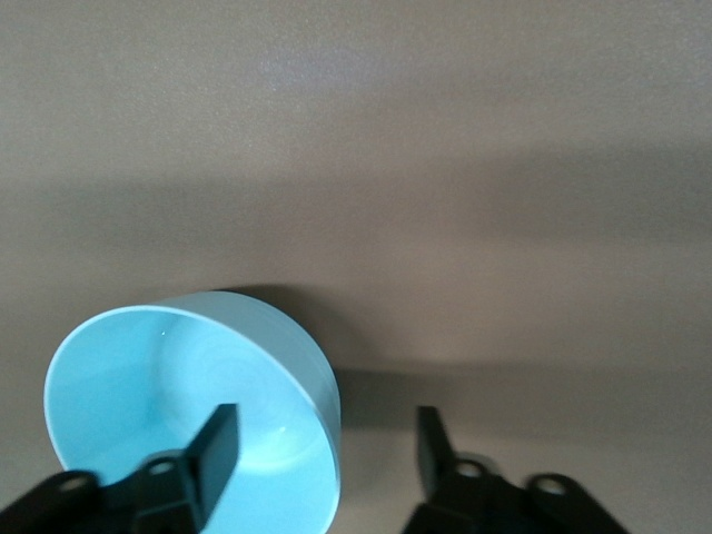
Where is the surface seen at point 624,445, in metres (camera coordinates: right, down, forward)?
(0.105, 0.070, 0.169)

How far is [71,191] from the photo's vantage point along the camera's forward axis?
7.32 inches

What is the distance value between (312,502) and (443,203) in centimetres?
13.0

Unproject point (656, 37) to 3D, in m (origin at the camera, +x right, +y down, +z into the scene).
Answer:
(0.089, -0.069, 0.128)

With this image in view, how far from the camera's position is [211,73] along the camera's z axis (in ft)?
0.519

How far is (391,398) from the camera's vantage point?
184 millimetres

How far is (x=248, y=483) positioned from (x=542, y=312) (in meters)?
0.153

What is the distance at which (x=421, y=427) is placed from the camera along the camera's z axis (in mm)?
140

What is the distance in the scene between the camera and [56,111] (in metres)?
0.176

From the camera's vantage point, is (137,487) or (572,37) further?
(572,37)

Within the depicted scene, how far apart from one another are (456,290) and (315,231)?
0.193 feet

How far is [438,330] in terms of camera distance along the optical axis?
170 mm

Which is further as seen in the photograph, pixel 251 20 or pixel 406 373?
pixel 406 373

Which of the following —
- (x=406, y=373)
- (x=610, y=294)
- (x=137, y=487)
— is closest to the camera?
(x=137, y=487)

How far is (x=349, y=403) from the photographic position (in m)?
0.189

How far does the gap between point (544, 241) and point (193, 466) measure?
13.3 centimetres

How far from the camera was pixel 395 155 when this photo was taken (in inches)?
6.05

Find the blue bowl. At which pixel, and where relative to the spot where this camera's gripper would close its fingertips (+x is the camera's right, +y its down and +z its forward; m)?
[145,377], offset (-0.088, -0.009, 0.034)
